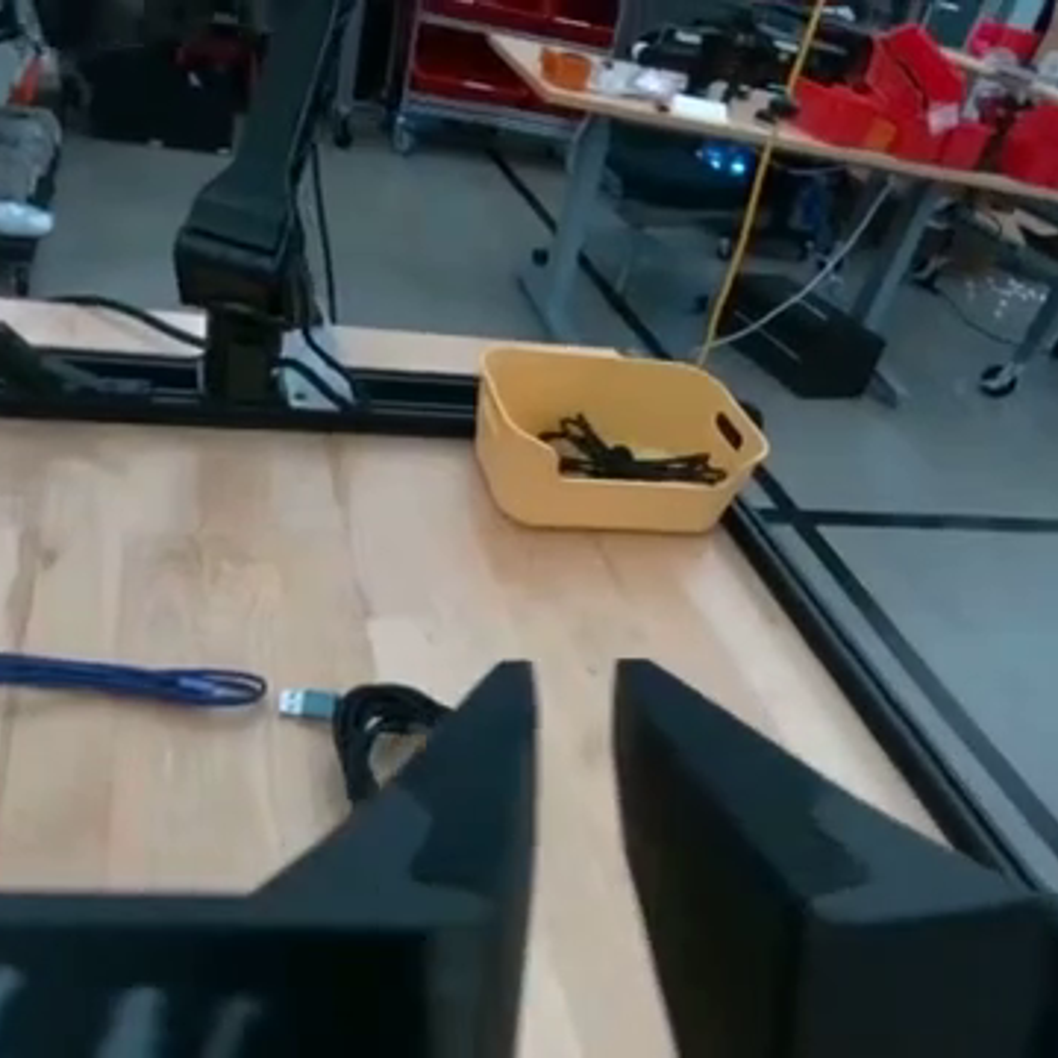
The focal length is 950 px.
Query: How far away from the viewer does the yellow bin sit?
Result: 76.3 centimetres.
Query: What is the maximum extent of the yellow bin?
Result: 21.3 centimetres.
